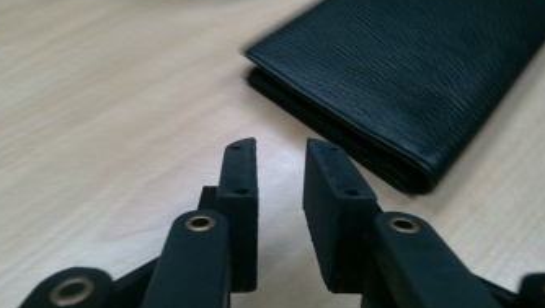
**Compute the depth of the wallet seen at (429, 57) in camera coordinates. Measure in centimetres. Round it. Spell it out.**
Sixteen centimetres.

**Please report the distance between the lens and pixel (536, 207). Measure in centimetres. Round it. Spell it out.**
Fourteen centimetres.

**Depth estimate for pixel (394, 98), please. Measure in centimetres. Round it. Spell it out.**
Fourteen centimetres.

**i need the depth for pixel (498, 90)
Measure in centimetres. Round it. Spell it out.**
Fifteen centimetres.

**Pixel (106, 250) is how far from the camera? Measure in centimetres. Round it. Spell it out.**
Twelve centimetres.

